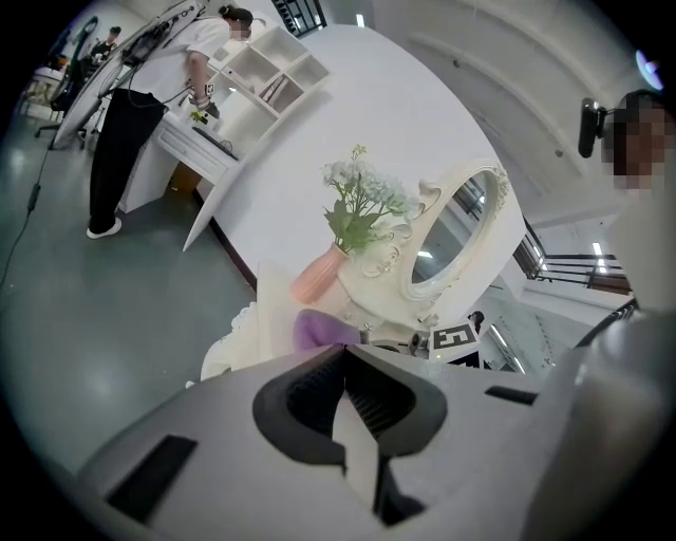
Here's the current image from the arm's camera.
What's the camera's distance to the cloth seen at x=314, y=331 (inches)? Somewhere near 8.6 inches.
Give the 3D distance separating pixel x=350, y=285 and the cloth seen at x=314, y=331. (in inches) I get 4.6 inches.
Now find how far pixel x=296, y=324 is from pixel x=367, y=128. (in inches) I'd say 63.7 inches.
Can you tell how far pixel x=296, y=324 is from the camera (inches)? Depth: 9.0 inches.
How much distance separates the camera from pixel x=350, y=285 (inches)? Looks like 12.0 inches.
Would pixel x=279, y=252 be more than 70 inches from the camera in this shot? Reply YES or NO. NO.
